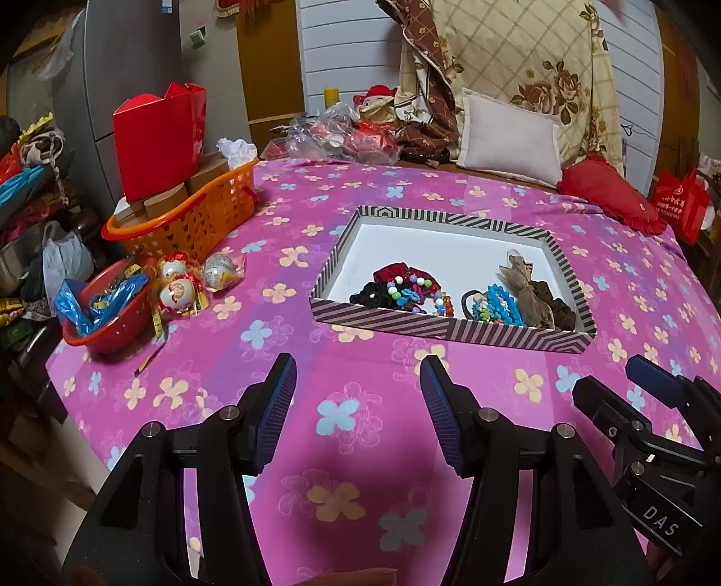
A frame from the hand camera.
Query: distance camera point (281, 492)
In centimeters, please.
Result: 17.6 centimetres.
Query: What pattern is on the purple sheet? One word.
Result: Floral
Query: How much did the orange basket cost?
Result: The photo can't show what the orange basket cost.
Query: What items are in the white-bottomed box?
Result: Hair ties, beaded bands and a bow
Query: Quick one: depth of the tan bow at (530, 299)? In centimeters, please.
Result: 26.8 centimetres.
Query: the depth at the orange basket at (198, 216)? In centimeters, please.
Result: 38.7 centimetres.
